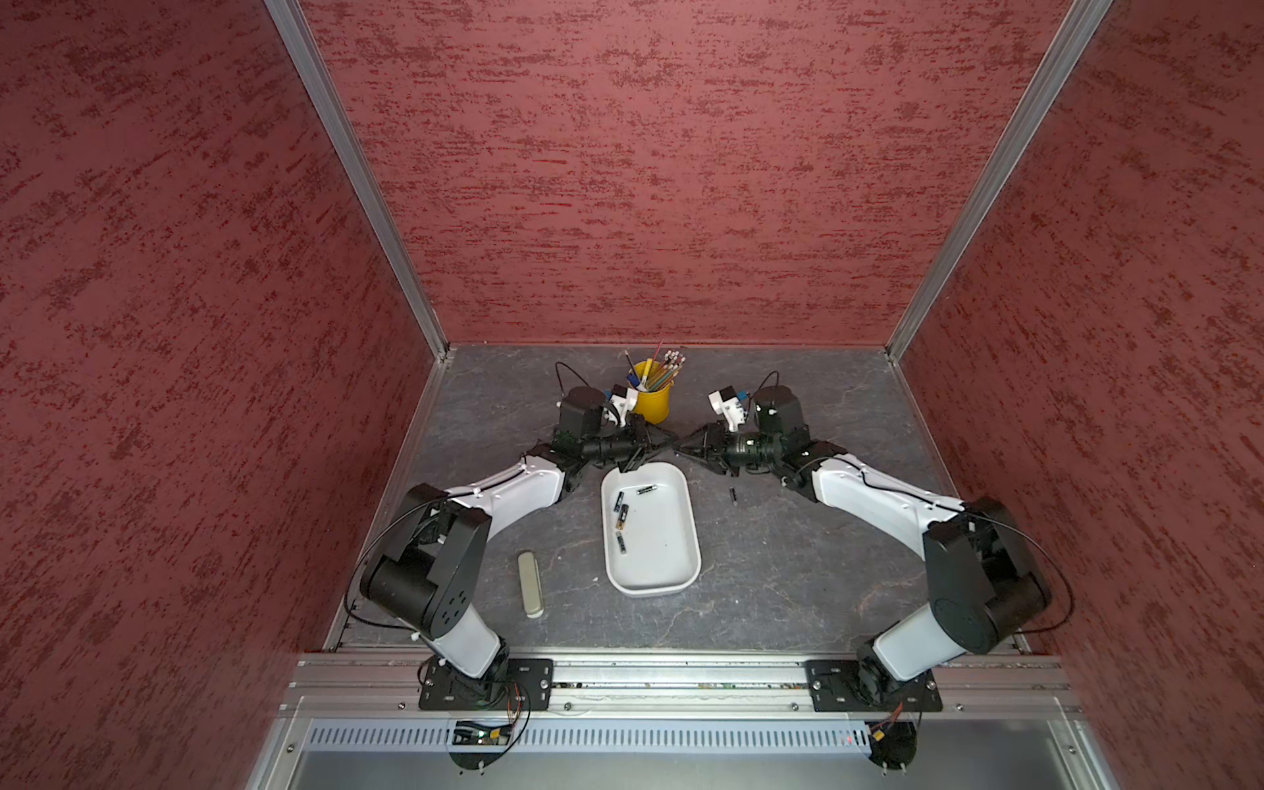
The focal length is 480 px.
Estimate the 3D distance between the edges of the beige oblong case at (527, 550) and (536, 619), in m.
0.114
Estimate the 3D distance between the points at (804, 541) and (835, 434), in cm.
28.1
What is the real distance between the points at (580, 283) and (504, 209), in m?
0.233
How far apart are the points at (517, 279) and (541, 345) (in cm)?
19.4
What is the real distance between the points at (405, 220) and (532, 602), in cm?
80.3
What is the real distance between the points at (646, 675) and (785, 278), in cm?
86.3
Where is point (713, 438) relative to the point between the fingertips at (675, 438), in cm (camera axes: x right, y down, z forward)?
5.9, -0.6, -6.6
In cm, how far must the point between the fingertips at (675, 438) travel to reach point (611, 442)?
13.6
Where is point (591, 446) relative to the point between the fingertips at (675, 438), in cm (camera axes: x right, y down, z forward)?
-13.9, 0.3, -9.7
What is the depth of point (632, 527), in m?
0.919
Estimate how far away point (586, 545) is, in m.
0.905
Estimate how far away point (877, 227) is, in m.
1.006
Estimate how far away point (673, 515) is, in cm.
93.6
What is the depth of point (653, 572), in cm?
86.2
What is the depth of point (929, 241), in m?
1.037
